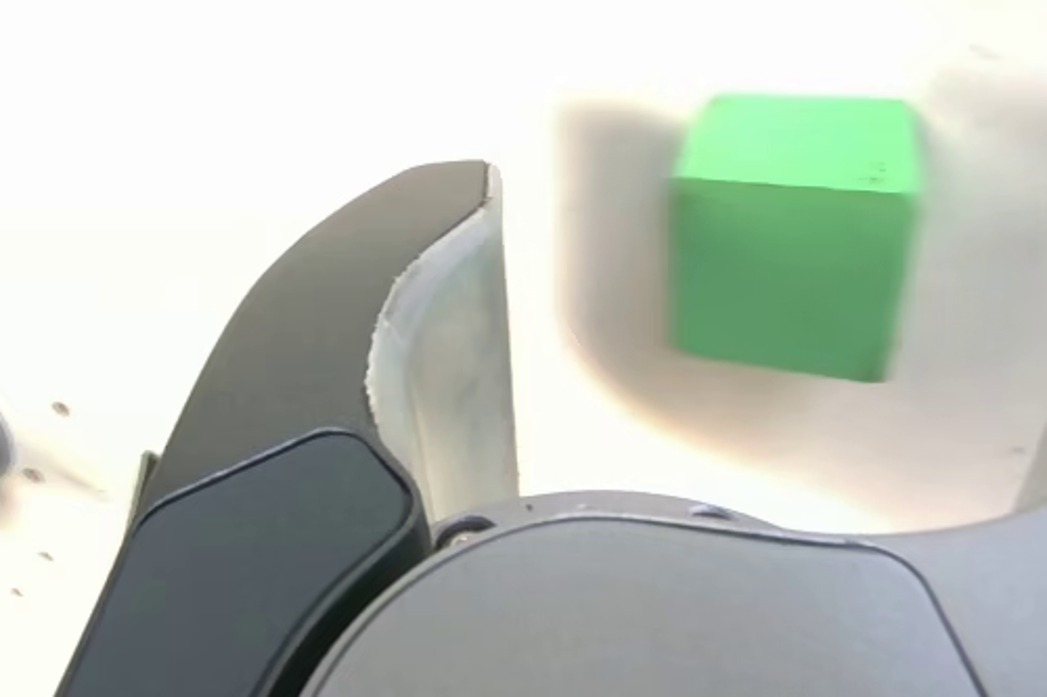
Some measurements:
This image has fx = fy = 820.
The green cube measures 40 millimetres across.
Relative to the camera, the green cube sits at a depth of 139 millimetres.
